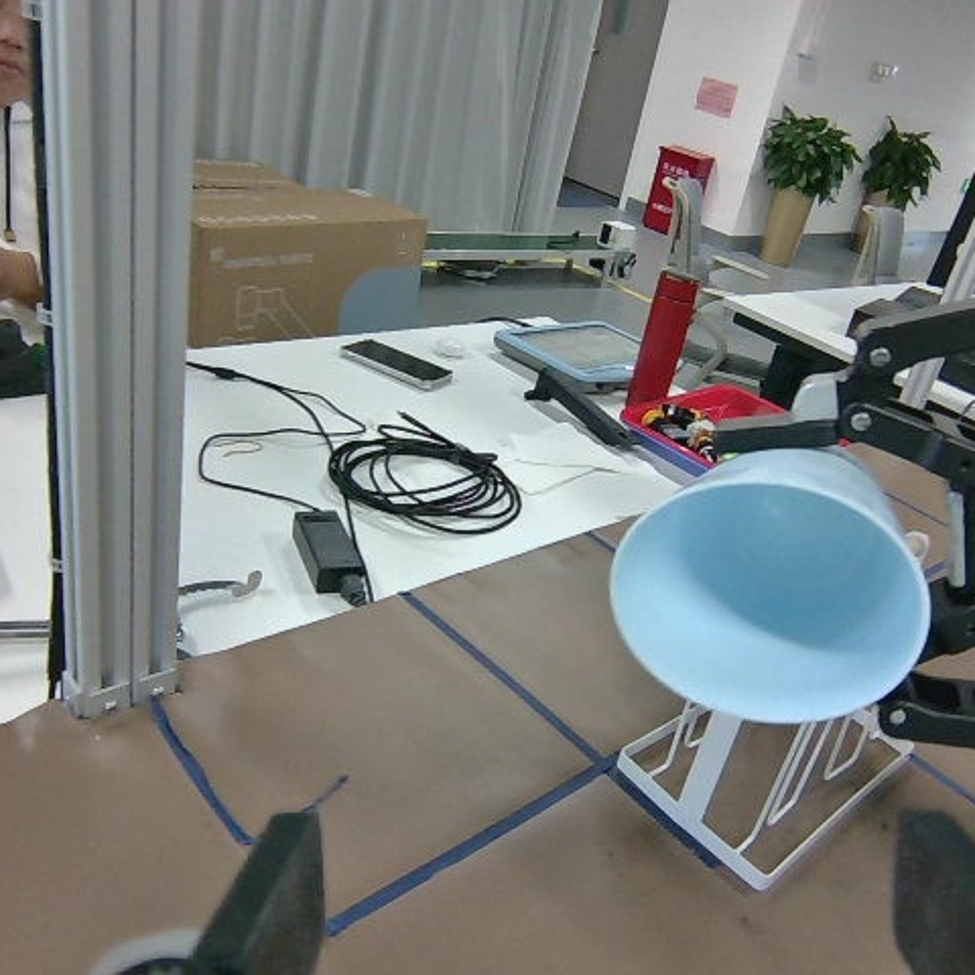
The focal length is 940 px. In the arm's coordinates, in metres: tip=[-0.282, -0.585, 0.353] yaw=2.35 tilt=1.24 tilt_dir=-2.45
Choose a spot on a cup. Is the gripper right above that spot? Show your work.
Cup: pixel (774, 590)
Where the gripper would land: below the image
Offset right in the image ~ 0.080 m
Offset up in the image ~ 0.166 m
Image right, in the arm's axes = (cos(yaw), sin(yaw)) = (cos(2.35), sin(2.35)) = (-0.703, 0.711)
Image up, in the arm's axes = (-sin(yaw), cos(yaw)) = (-0.711, -0.703)
Move = offset right * image right + offset up * image up = 0.080 * (-0.703, 0.711) + 0.166 * (-0.711, -0.703) = (-0.174, -0.060) m
Goal = tip + move = (-0.282, -0.585) + (-0.174, -0.060) = (-0.456, -0.645) m
Length of the move = sqrt((-0.174)**2 + (-0.060)**2) = 0.184 m
Lined up (within 0.02 m)? 0.184 >= 0.02, so no
